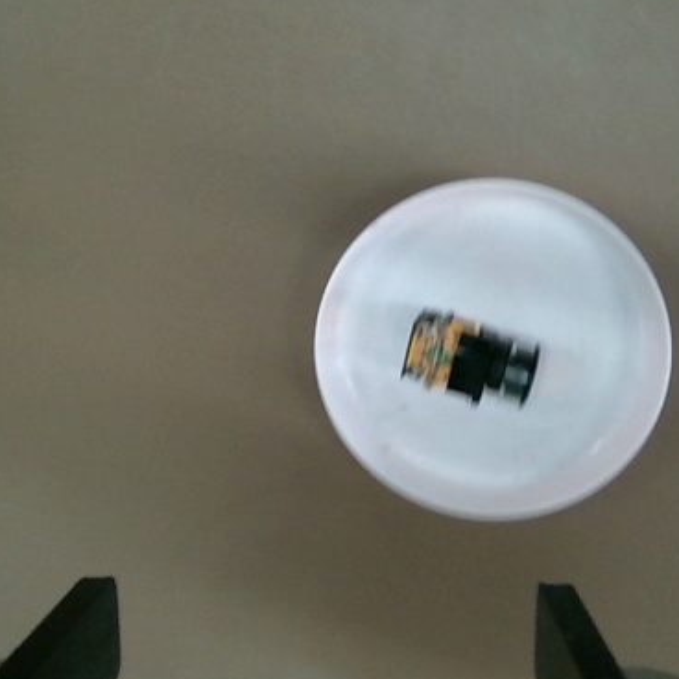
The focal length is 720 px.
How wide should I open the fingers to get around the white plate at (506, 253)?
approx. 18.5 centimeters
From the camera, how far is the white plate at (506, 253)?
approx. 36.8 centimeters
